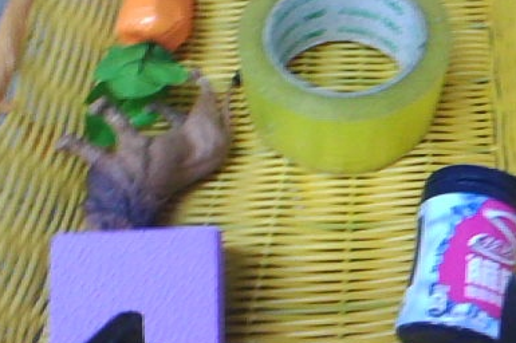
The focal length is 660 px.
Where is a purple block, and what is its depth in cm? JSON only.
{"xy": [162, 275], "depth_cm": 24.5}
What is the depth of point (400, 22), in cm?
36.1
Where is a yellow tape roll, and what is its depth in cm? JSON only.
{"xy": [365, 2], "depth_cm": 36.9}
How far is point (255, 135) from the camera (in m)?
0.37
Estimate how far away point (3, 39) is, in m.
0.34
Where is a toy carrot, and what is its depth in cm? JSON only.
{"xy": [157, 11], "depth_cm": 36.6}
